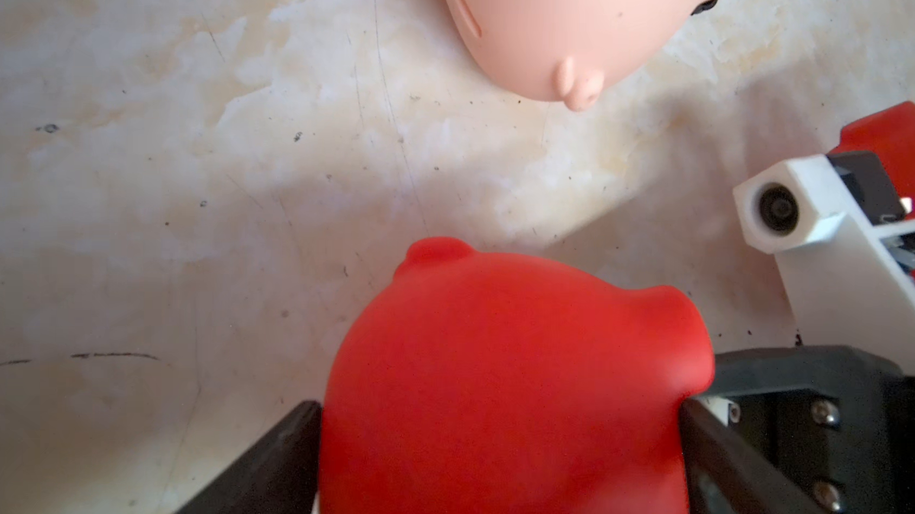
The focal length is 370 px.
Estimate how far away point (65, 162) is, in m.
0.126
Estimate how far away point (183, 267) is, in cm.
13.3
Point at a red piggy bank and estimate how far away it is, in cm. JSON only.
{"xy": [514, 376], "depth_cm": 7.6}
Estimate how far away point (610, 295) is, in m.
0.095
